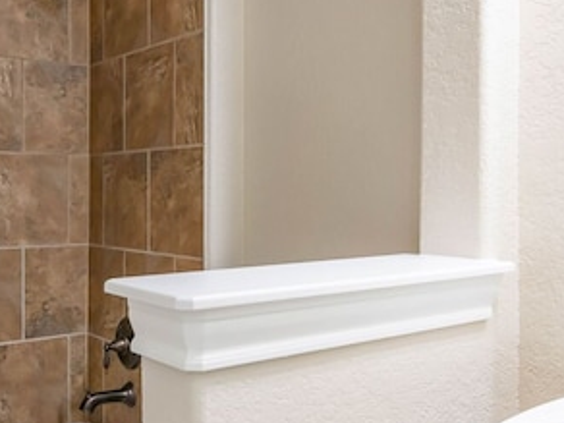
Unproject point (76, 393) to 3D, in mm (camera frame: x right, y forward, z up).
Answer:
(-736, 2443, -648)

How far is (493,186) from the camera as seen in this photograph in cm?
125

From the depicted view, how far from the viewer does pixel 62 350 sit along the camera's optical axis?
242 cm

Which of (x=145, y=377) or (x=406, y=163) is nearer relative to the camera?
(x=145, y=377)

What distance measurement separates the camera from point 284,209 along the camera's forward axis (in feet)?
5.97

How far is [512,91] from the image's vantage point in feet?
4.23

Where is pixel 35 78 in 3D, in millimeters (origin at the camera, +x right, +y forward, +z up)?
(-850, 2347, 460)

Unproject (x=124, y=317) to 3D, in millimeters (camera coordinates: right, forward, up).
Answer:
(-488, 2118, -329)

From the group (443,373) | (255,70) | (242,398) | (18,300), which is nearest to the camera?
(242,398)

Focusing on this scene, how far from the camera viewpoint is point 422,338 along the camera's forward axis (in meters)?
1.13

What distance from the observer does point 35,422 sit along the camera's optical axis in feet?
7.73

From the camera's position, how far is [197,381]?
865 millimetres

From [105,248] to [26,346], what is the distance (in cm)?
43

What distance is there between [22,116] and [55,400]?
991 millimetres

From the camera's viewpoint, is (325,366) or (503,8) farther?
(503,8)

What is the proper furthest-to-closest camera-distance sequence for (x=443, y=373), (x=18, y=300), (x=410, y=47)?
(x=18, y=300) → (x=410, y=47) → (x=443, y=373)

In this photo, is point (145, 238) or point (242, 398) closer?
point (242, 398)

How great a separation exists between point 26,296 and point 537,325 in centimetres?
171

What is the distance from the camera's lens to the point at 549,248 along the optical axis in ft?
4.14

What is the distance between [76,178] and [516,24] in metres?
1.67

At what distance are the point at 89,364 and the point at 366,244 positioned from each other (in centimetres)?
133

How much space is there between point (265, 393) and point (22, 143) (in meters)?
1.70

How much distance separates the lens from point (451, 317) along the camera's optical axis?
1157 mm
